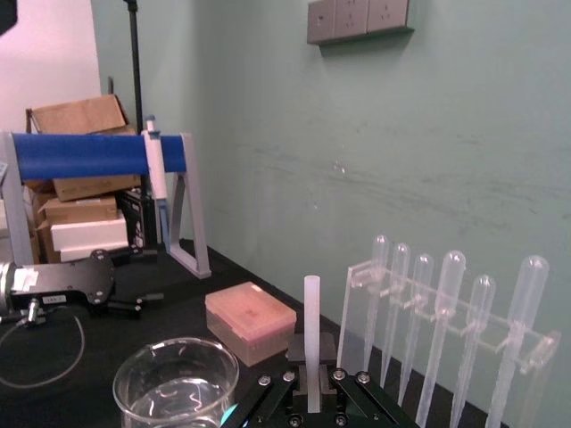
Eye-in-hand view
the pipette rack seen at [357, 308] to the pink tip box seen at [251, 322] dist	18.5 cm
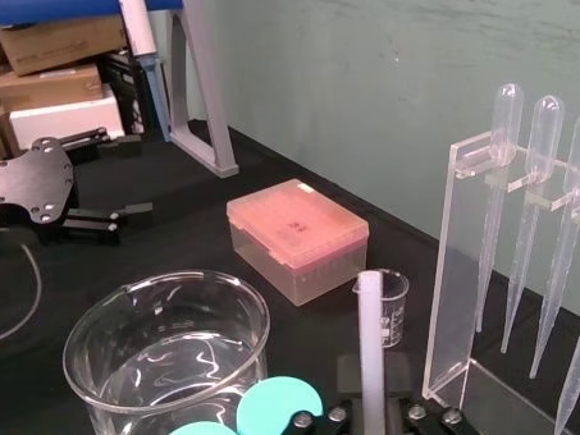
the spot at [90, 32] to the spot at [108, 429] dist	176.6 cm
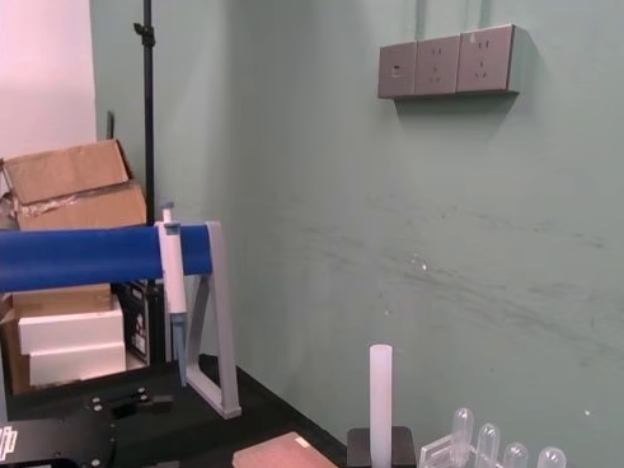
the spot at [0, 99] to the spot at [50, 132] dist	22.7 cm
